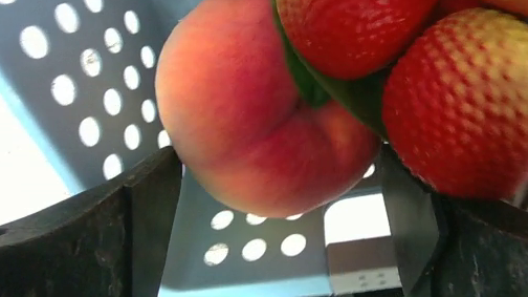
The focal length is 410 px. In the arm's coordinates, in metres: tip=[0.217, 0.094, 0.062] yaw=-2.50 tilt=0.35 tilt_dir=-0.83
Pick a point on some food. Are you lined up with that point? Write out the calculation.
Food: at (272, 156)
Going straight down, the gripper lands at: (280, 152)
Offset right in the picture ~ -0.001 m
Offset up in the picture ~ 0.017 m
Picture right, in the arm's axes = (cos(yaw), sin(yaw)) = (cos(-2.50), sin(-2.50)) = (-0.801, -0.598)
Picture up, in the arm's axes = (-sin(yaw), cos(yaw)) = (0.598, -0.801)
Move = offset right * picture right + offset up * picture up = -0.001 * (-0.801, -0.598) + 0.017 * (0.598, -0.801) = (0.011, -0.013) m
New position = tip + move = (0.217, 0.094) + (0.011, -0.013) = (0.228, 0.081) m
Length of the move = sqrt(0.011**2 + (-0.013)**2) = 0.017 m
Lined up (within 0.02 m)? 0.017 < 0.02, so yes
